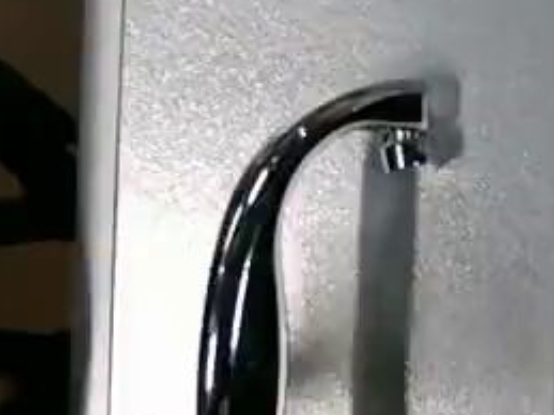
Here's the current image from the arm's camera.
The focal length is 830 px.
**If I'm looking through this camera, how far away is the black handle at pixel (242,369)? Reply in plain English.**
It's roughly 16.6 centimeters from the lens.

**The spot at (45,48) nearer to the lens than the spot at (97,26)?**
No.

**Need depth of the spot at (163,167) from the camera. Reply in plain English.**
About 19.0 centimeters from the camera.

